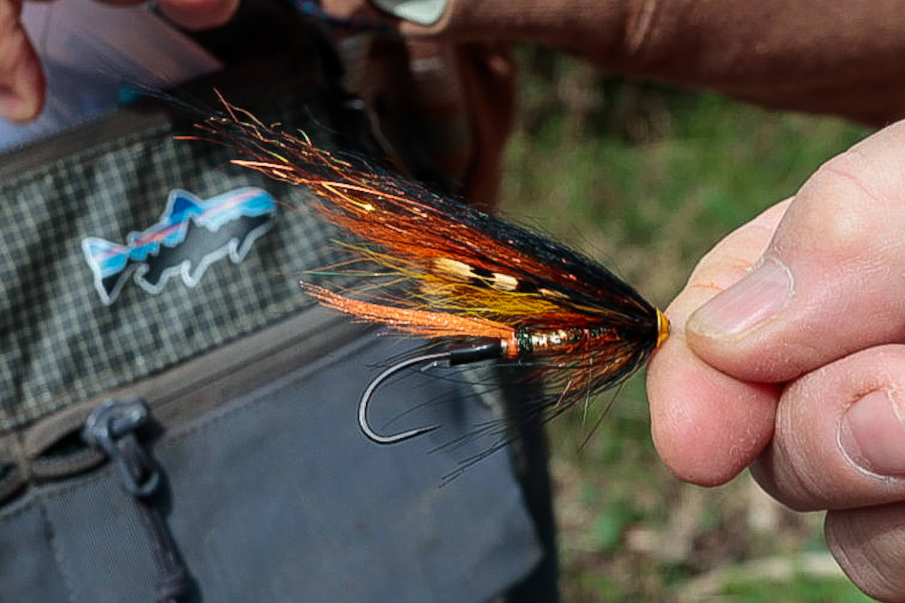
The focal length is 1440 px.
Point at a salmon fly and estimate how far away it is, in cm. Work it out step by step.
Pixel: (454, 274)
Edge pixels: (178, 137), (631, 372)
Size in the image = sqrt((631 - 178)^2 + (372 - 137)^2) = 510 px
Physical size: about 7.2 cm
Distance from the camera = focal length * physical size / size in the image = 1440 * 7.2 / 510 = 20.3 cm
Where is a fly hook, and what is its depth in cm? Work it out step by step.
Pixel: (429, 363)
Edge pixels: (360, 426), (498, 341)
Size in the image = sqrt((498 - 360)^2 + (426 - 341)^2) = 162 px
Physical size: about 2.2 cm
Distance from the camera = focal length * physical size / size in the image = 1440 * 2.2 / 162 = 19.6 cm
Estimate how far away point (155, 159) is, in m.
0.217
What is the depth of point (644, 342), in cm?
20.9
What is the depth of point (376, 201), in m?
0.196
